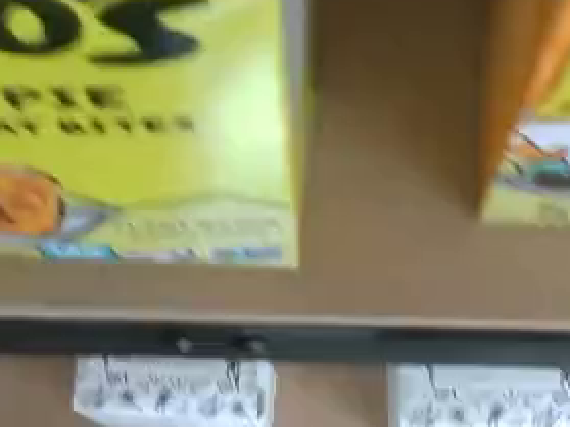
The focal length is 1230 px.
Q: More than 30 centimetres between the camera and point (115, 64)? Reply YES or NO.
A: NO.
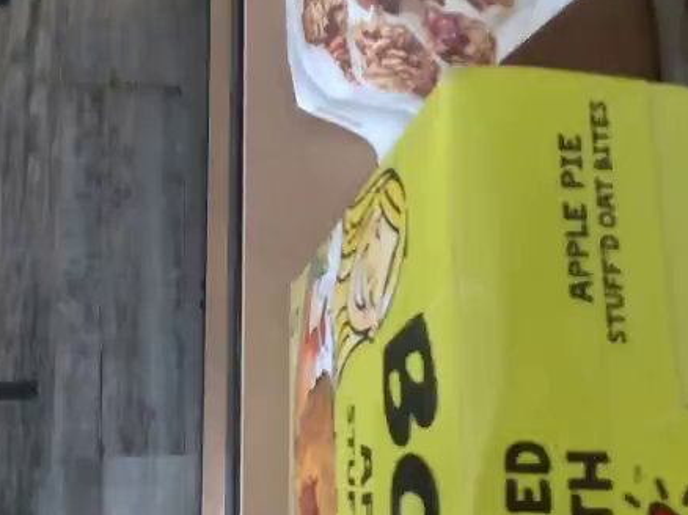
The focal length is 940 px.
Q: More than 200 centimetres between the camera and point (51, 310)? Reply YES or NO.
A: NO.
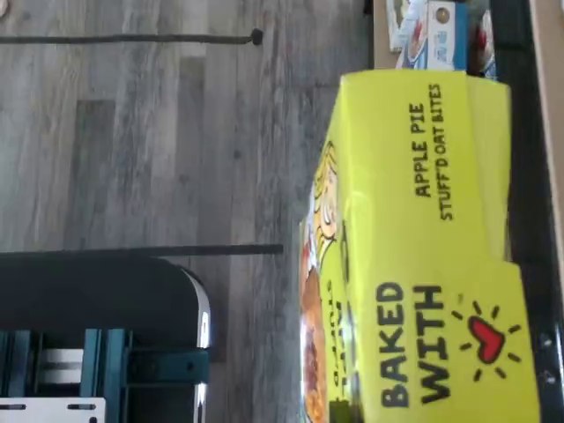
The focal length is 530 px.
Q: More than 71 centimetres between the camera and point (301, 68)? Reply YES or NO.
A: YES.
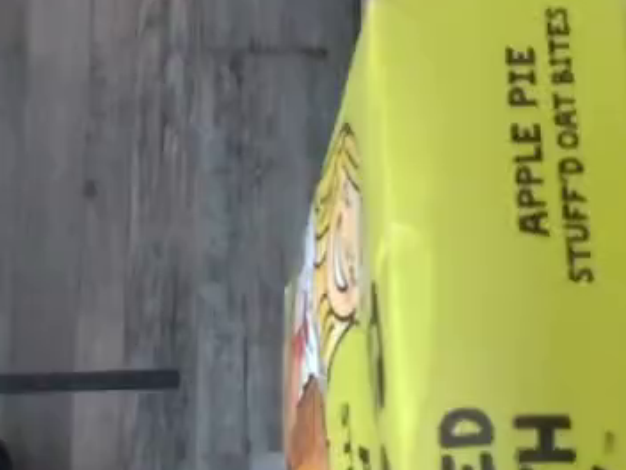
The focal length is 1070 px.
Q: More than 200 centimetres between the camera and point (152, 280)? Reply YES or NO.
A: NO.
